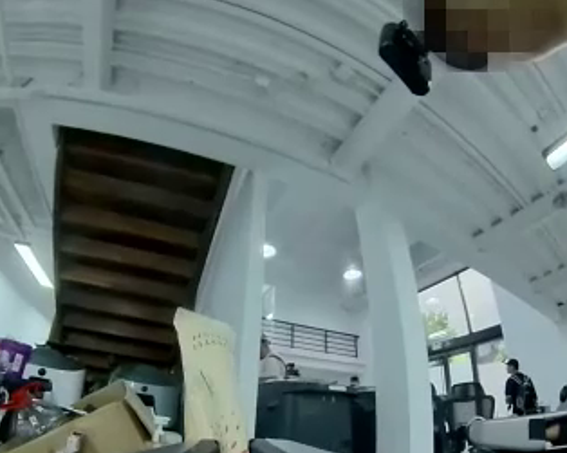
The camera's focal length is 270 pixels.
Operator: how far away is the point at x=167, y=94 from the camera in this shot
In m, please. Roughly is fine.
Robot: Somewhere near 1.77 meters.
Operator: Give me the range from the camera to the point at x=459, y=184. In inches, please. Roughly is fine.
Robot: Close to 96 inches.
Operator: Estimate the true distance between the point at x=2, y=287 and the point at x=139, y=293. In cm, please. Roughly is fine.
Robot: Best guess: 249 centimeters.
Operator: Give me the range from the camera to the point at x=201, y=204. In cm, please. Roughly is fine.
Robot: Roughly 220 centimeters from the viewpoint.
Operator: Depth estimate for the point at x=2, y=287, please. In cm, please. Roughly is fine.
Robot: 250 centimeters or so.
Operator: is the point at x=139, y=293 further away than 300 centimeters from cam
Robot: no
